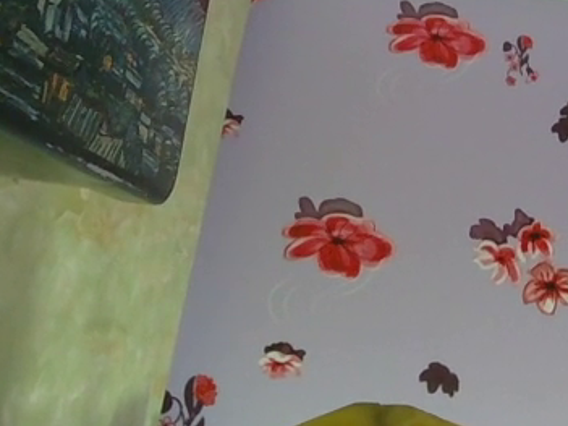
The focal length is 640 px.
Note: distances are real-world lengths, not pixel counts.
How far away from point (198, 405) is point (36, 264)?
0.377 m

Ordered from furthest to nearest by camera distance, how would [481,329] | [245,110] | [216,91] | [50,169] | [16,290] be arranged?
1. [245,110]
2. [481,329]
3. [216,91]
4. [16,290]
5. [50,169]

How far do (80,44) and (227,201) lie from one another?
1.859 ft

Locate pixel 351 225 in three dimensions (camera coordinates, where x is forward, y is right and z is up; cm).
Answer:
(70.3, 7.6, -1.4)

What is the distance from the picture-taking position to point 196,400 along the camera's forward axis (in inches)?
26.28

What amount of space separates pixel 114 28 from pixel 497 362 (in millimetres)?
593

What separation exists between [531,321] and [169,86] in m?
0.564

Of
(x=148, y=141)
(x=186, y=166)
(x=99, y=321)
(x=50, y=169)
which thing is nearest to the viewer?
(x=50, y=169)

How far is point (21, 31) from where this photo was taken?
5.08 inches

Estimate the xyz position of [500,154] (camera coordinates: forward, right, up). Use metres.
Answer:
(0.710, 0.251, 0.068)

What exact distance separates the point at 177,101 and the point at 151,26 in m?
0.038

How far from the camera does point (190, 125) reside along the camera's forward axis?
21.82 inches

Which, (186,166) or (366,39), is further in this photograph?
(366,39)

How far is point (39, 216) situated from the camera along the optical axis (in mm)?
327

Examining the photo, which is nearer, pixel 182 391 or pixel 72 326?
pixel 72 326

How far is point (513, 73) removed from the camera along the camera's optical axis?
73.2cm

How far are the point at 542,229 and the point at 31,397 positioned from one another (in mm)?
544

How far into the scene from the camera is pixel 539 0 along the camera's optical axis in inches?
29.57

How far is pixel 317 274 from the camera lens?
2.269ft

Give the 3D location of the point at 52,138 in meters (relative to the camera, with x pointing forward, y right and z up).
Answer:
(0.147, -0.050, 0.016)

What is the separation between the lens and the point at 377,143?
72.4cm

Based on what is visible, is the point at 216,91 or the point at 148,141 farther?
the point at 216,91

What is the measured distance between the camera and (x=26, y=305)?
0.328m
